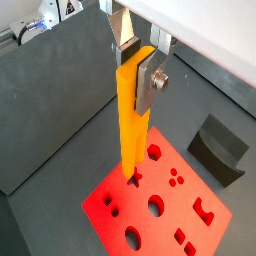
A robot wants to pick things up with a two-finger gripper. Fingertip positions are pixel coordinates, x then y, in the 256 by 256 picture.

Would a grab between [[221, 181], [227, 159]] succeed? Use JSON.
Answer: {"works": true}

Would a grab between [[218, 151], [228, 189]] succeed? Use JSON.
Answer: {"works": true}

